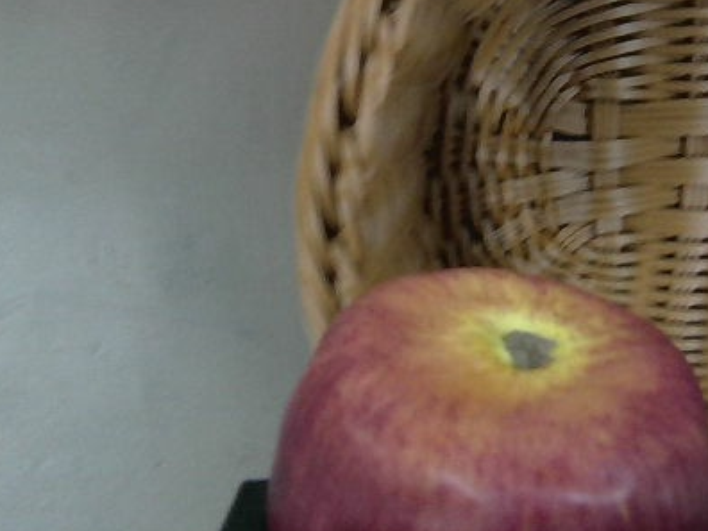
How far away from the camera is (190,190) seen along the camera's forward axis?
26.3 centimetres

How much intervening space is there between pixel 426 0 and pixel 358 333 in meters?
0.077

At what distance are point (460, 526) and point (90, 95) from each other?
0.173 meters

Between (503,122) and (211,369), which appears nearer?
(503,122)

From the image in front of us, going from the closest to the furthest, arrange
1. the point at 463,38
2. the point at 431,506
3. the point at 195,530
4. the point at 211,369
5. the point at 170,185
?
the point at 431,506 → the point at 463,38 → the point at 170,185 → the point at 211,369 → the point at 195,530

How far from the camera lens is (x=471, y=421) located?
0.512 feet

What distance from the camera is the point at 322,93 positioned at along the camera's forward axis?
19.1 cm

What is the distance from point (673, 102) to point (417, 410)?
0.494 feet

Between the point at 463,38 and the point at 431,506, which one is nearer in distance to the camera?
the point at 431,506

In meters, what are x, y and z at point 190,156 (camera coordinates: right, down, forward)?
(-0.050, -0.034, 0.260)

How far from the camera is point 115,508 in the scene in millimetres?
304

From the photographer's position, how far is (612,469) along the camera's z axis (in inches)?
5.78

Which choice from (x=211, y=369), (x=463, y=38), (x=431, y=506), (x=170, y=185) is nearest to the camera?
(x=431, y=506)

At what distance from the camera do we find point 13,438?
293 millimetres

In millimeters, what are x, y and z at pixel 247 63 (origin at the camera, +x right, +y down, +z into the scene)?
(-32, -61, 250)

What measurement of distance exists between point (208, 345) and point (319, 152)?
110 mm

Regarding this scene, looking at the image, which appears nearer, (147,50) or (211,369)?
(147,50)

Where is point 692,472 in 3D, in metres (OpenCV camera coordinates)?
(0.062, 0.038, 0.151)

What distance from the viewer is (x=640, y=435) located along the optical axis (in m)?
0.151

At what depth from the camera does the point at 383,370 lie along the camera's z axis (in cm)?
17.0

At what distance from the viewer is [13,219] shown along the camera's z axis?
26.6 cm

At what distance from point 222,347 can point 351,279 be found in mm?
94

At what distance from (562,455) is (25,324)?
193mm
